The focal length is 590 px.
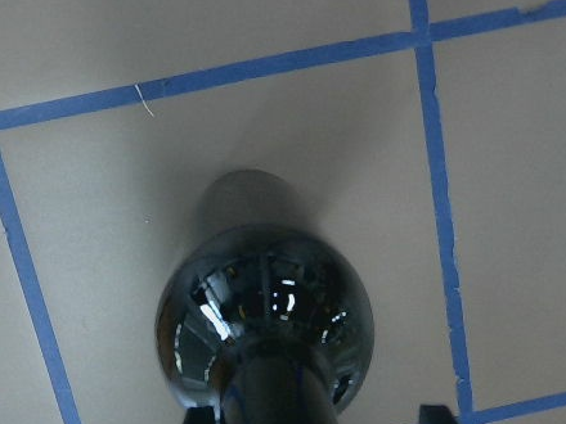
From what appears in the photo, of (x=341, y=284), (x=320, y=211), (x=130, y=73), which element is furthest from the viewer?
(x=320, y=211)

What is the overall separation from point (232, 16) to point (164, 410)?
23.5cm

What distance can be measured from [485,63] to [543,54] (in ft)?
0.108

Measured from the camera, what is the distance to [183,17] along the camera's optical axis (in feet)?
1.030

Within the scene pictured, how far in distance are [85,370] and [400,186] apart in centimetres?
21.6

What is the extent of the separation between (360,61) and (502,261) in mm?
147

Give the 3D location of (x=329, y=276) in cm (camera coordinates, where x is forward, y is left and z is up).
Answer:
(18.7, -1.5, -2.0)

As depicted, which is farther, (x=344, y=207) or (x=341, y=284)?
(x=344, y=207)

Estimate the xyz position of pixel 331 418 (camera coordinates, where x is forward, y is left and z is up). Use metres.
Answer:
(0.136, -0.011, -0.047)

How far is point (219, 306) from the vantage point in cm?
18.0

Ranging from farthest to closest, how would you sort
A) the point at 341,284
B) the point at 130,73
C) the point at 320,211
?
the point at 320,211
the point at 130,73
the point at 341,284

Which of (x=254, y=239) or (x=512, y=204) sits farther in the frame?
(x=512, y=204)

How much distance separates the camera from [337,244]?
348mm

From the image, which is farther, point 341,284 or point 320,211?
point 320,211

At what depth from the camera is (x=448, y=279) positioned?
0.359m

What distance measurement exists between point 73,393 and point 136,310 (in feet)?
0.217

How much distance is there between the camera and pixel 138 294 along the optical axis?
34.5 centimetres

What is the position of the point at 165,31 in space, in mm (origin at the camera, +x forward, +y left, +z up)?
(315, 62, 95)

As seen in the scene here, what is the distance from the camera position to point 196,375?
178mm

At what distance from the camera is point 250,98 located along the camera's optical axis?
1.069ft

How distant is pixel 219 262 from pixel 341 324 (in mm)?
43

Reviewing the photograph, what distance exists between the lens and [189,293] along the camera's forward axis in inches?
7.34

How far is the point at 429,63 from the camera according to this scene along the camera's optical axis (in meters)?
0.330
